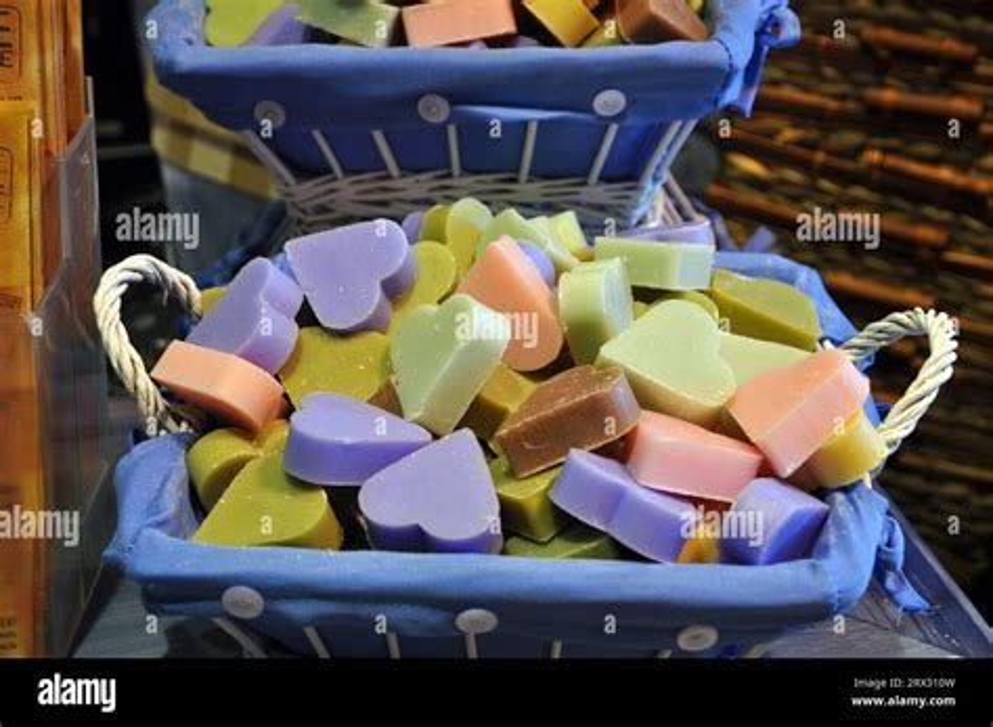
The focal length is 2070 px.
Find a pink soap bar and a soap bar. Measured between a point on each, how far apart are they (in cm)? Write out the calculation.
Pink soap bar: pixel (799, 407), depth ≈ 90.2 cm
Soap bar: pixel (271, 512), depth ≈ 89.6 cm
Offset across the image ≈ 23.4 cm
Depth offset = 90.2 - 89.6 = 0.6 cm
Distance = √(offset across the image² + depth offset²) = √(23.4² + 0.6²) = 23.4 cm
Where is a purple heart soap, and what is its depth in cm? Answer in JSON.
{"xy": [623, 505], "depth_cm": 88.6}
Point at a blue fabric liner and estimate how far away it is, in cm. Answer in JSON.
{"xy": [501, 581], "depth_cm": 84.8}
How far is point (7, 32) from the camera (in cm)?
93.6
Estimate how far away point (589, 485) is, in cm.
88.7
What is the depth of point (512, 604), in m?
0.85
